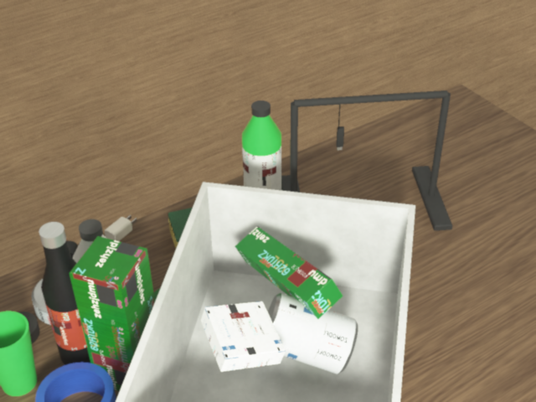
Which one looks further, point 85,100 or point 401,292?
point 85,100

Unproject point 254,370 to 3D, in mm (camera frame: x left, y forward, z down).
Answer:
(19, 1111, 231)

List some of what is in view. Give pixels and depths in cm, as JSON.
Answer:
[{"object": "box", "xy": [289, 271], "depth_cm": 104.7}, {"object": "cup", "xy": [16, 355], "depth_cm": 103.1}]

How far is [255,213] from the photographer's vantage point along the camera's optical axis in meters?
1.17

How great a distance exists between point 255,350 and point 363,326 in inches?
10.52

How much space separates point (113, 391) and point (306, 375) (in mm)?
258

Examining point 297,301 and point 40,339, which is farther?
point 40,339

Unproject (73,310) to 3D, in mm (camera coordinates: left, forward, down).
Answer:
(251, 1047, 141)

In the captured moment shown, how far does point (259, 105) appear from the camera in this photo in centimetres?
127.8

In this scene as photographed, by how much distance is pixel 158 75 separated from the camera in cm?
314.3

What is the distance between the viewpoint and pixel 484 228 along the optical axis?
1.33 m

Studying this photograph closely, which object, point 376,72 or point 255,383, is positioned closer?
point 255,383

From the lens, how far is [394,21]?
135.99 inches

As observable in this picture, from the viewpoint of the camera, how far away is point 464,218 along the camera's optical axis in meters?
1.35

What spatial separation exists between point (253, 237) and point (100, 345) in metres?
0.25

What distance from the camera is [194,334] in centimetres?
116.1

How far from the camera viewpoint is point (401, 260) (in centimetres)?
117.3

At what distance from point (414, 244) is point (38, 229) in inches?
58.92
